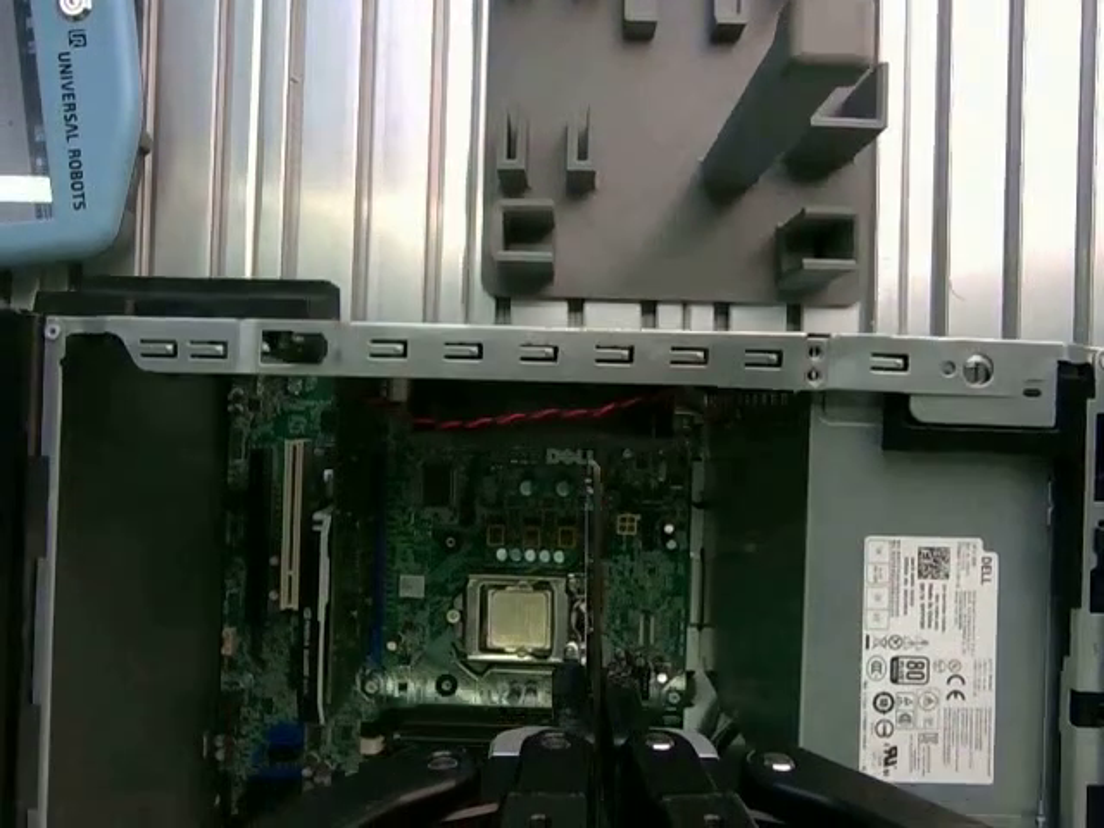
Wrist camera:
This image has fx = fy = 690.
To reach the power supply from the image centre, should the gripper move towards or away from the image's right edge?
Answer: Towards.
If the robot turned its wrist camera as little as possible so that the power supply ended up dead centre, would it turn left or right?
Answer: Right.
